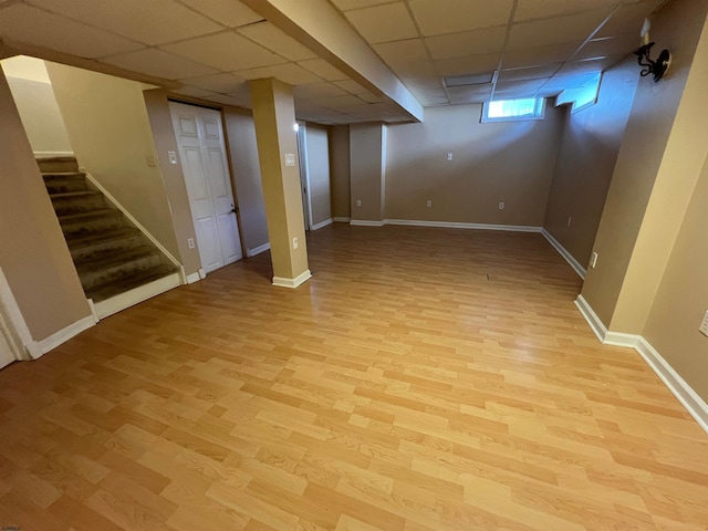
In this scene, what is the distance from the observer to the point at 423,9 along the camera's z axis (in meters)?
1.96

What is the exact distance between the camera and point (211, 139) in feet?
12.8

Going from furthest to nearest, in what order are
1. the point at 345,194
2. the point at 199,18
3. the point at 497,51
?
the point at 345,194 → the point at 497,51 → the point at 199,18

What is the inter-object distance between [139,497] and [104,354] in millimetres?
1490

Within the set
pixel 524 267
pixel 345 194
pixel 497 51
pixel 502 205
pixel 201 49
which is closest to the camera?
pixel 201 49

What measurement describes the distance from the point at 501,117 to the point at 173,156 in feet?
18.7

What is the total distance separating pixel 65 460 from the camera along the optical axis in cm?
145

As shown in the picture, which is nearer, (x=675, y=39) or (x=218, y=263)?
(x=675, y=39)

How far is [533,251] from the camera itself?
4637mm

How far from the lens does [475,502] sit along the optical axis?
48.1 inches

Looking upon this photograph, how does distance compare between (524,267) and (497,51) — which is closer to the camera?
(497,51)

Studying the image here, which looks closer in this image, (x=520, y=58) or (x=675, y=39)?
(x=675, y=39)

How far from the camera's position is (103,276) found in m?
3.15

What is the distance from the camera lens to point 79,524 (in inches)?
46.6

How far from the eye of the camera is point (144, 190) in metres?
3.45

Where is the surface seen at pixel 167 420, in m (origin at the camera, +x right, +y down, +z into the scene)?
(-1.10, 0.92, 1.67)

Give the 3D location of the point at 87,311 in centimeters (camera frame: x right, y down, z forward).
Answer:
(-251, 43, 267)

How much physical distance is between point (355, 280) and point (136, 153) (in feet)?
9.77

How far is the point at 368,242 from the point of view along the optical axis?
5.37 m

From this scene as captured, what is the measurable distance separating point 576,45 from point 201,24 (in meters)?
3.22

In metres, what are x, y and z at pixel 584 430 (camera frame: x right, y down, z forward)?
(1.26, 0.90, 1.54)

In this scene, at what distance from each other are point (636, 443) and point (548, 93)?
533 centimetres

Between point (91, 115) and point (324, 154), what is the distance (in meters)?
4.21
